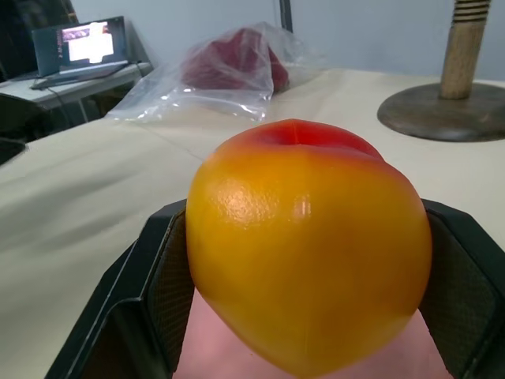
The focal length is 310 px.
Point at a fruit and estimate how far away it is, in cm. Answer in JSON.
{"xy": [307, 252], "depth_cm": 6.1}
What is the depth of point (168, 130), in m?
0.487
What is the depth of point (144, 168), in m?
0.385
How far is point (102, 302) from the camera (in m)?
0.058
